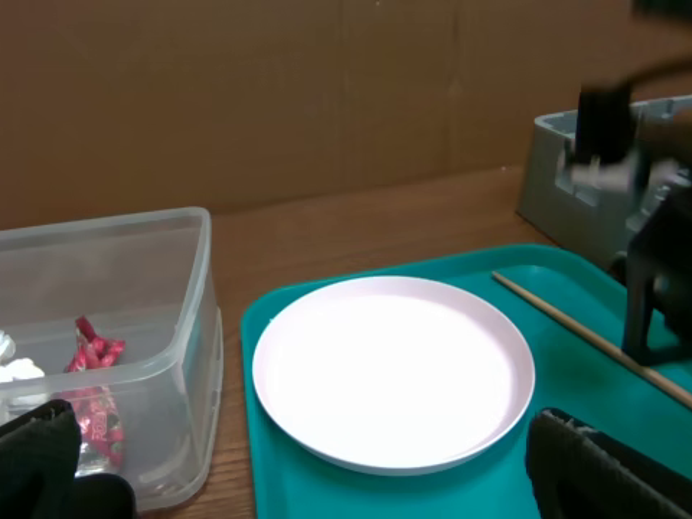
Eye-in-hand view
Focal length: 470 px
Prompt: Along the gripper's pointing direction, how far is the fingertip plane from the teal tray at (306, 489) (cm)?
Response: ~11.0 cm.

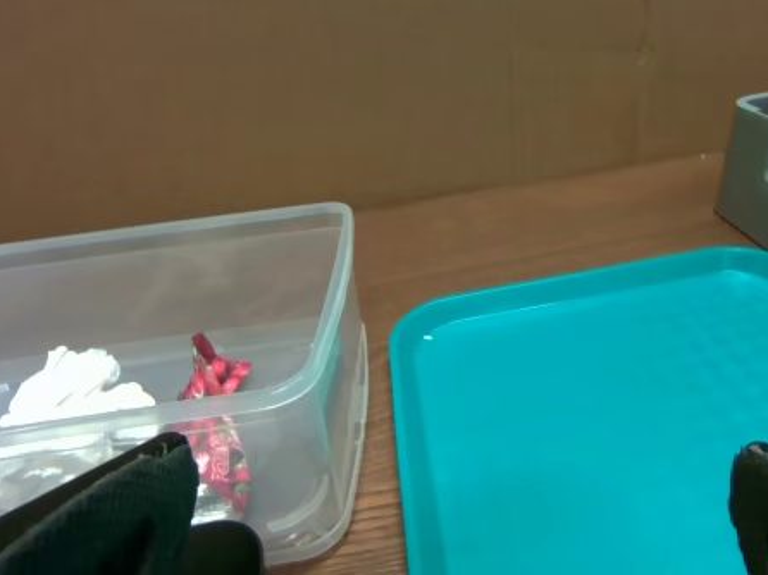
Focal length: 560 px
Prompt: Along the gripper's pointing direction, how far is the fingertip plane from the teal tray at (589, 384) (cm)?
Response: ~20.7 cm.

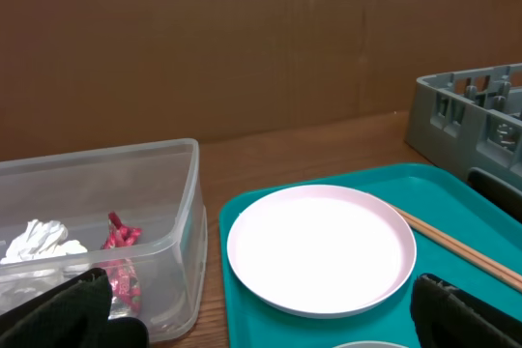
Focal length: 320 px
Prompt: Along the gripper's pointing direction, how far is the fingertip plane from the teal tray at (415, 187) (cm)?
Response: ~29.6 cm.

